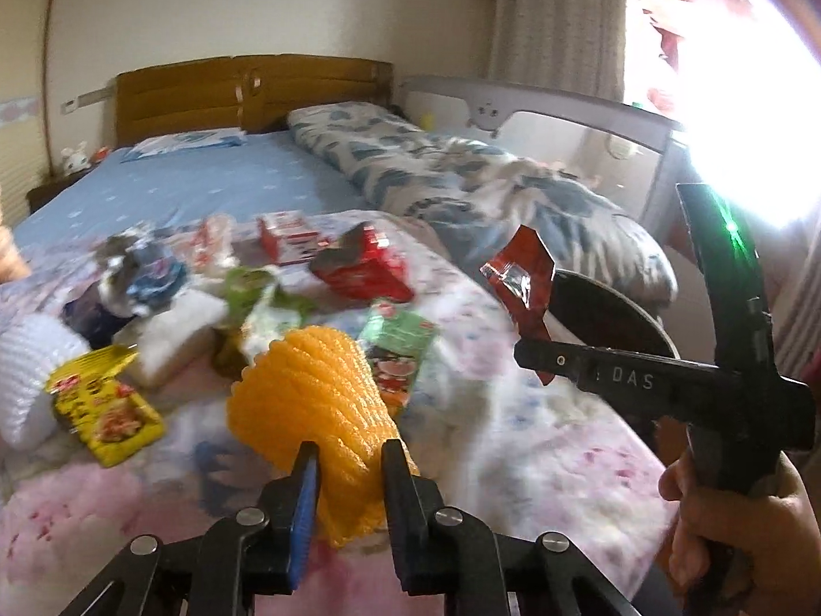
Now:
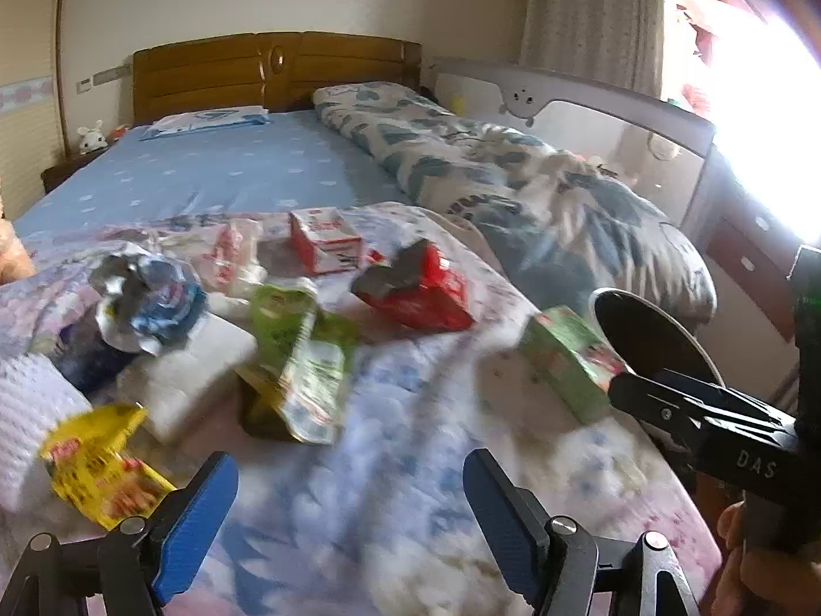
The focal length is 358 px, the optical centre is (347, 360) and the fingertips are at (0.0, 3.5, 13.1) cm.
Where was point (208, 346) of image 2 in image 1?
[189, 309]
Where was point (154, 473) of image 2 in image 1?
[141, 401]
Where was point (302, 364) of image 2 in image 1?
[264, 320]
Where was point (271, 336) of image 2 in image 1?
[240, 306]
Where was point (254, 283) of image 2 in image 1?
[227, 266]
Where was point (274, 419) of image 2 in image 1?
[237, 357]
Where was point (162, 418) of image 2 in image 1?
[149, 362]
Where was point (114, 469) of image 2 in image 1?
[110, 392]
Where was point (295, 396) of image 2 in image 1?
[256, 337]
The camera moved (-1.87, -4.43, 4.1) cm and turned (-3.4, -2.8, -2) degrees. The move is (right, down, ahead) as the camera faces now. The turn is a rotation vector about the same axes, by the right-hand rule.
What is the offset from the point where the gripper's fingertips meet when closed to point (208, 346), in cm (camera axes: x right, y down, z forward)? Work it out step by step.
Same point in image 1: (189, 309)
Lens distortion: small
With the camera's turn undone = (189, 309) rotated by (3.4, 2.8, 2) degrees = (210, 283)
Parallax in y = 283 - 346 = -63 px
Pixels from centre = 283 - 360 = -77 px
Depth = (focal length · move down - pixels from centre · move ahead) / parallax = (358 · (-4.43) - (-77) · 4.1) / (-63) = (-1585.94 - (-315.7)) / (-63) = -1270.24 / (-63) = 20.2 cm
Right of the camera ≈ -8.3 cm
Down from the camera ≈ -0.8 cm
From the fingertips = (right, down, depth) - fingertips = (-8.3, -0.8, 20.2) - (0.0, 3.5, 13.1) = (-8.3, -4.3, 7.1) cm
Between the fingers? no
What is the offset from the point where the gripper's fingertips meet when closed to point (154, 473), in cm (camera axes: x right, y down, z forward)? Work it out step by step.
Same point in image 1: (141, 401)
Lens distortion: too large to triangulate
Depth by eye ≈ 14.5 cm
Right of the camera ≈ -9.1 cm
Down from the camera ≈ 5.3 cm
From the fingertips = (right, down, depth) - fingertips = (-9.1, 5.3, 14.5) - (0.0, 3.5, 13.1) = (-9.1, 1.8, 1.4) cm
Between the fingers? no
